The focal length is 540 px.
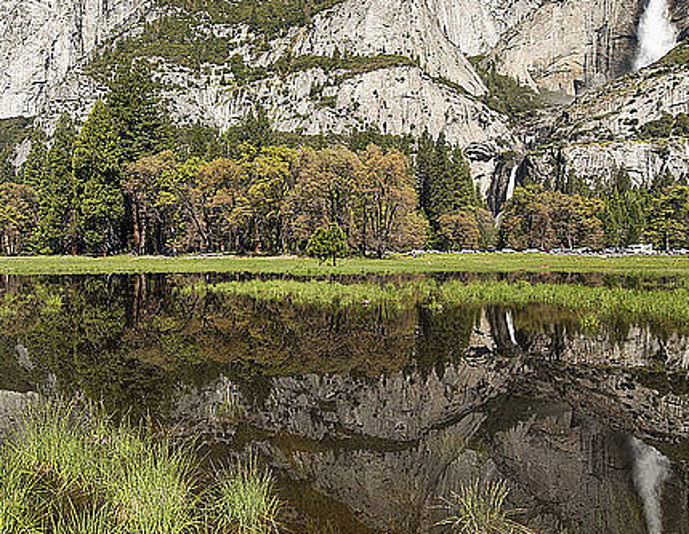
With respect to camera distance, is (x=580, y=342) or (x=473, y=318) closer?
(x=580, y=342)

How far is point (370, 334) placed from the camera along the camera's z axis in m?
20.0

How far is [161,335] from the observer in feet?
62.4

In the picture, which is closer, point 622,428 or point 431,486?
point 431,486

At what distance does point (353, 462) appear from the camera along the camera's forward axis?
29.1 ft

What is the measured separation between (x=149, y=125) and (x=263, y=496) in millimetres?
76531

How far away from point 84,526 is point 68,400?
21.1 ft

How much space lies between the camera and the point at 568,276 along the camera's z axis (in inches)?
1690

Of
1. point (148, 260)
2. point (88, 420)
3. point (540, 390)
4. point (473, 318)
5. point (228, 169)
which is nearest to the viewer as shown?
point (88, 420)

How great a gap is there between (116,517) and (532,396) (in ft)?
30.5

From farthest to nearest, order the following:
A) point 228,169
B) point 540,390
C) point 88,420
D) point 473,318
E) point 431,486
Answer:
point 228,169
point 473,318
point 540,390
point 88,420
point 431,486

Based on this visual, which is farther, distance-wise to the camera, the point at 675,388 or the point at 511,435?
the point at 675,388

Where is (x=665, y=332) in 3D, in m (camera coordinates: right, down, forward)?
(11.63, 2.34, 20.07)

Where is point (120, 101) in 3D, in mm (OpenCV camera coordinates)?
(-30697, -22645, 71281)

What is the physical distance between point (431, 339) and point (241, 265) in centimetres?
3356

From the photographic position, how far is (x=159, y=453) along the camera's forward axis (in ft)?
24.7

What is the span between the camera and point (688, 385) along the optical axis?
13393 millimetres

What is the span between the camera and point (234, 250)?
258 ft

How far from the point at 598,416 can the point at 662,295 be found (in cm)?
1847

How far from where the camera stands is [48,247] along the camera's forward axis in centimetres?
7855

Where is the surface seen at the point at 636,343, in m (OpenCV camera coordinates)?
(9.61, 2.49, 18.22)

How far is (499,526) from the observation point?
6.79m

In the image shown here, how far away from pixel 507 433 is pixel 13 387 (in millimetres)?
10731
